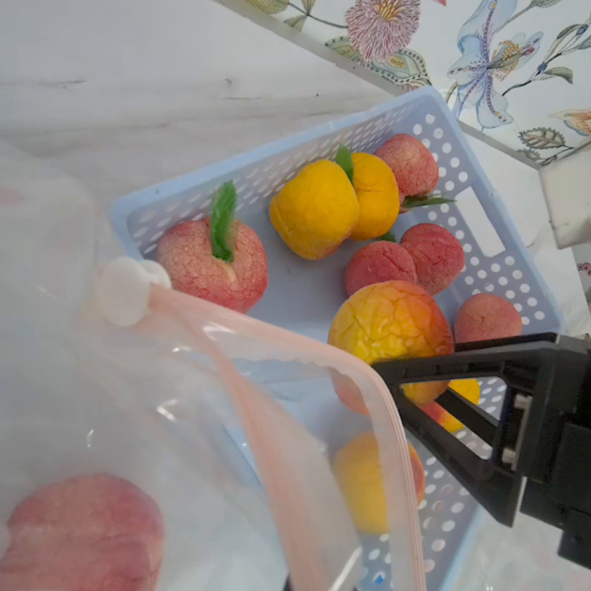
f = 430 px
Please say whether the yellow fruit at (313, 207) is too wide for gripper fingers that open to 3 cm. Answer in JSON.
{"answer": true}
To bring the basket at (178, 202) to the yellow fruit at (313, 207), is the motion to the right or to the left in the image? Answer in JSON.
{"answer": "right"}
Look at the basket at (178, 202): is the pink fruit at (436, 252) to its left or its right in the photo? Answer in JSON.
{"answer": "right"}
Seen from the camera, does the pink fruit at (436, 252) have to move closer or farther to get over to the basket at (178, 202)? Answer in JSON.
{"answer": "closer"}
